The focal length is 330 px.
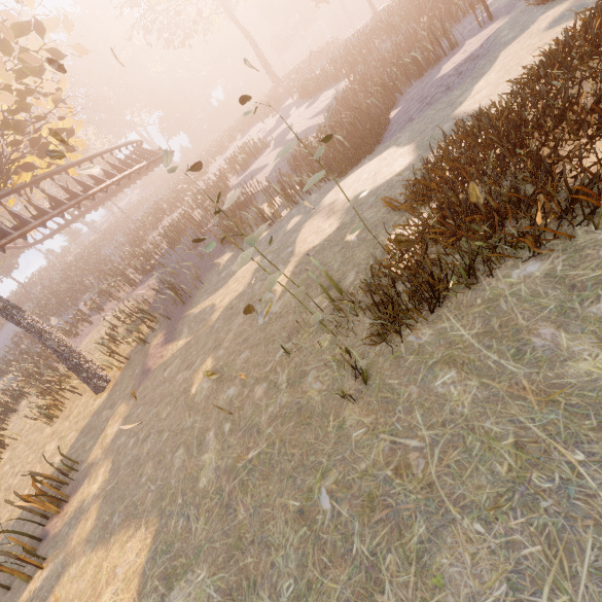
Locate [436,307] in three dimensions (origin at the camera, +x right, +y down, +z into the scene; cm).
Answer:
(161, 7, 398)

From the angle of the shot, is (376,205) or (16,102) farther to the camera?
(16,102)

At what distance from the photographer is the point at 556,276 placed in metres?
3.18

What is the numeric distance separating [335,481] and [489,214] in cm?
366

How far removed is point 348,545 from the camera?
2.95m

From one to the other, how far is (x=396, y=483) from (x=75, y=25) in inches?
2981

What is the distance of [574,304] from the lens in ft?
9.51

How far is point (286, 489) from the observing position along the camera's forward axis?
378cm

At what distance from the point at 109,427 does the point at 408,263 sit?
422 inches

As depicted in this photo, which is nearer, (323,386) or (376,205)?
(323,386)

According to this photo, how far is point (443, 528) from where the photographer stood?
8.40 ft

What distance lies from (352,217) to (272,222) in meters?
7.03

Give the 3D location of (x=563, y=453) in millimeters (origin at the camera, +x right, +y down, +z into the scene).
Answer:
(1801, 1044, 2343)

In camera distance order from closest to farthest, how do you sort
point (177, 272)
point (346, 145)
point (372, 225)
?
point (372, 225) < point (346, 145) < point (177, 272)

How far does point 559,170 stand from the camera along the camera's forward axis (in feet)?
13.4

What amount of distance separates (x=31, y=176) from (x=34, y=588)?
15226 millimetres

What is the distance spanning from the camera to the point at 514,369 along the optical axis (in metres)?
2.90

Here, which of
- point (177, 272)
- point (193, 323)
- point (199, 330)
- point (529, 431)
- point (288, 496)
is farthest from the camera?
point (177, 272)

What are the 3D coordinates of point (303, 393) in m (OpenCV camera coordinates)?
(0.02, 1.29, 4.65)

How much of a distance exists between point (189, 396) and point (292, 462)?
4.25 m

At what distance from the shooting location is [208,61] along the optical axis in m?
75.6

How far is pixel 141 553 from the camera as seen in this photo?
4.78 m

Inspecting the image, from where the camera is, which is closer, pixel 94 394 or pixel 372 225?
pixel 372 225
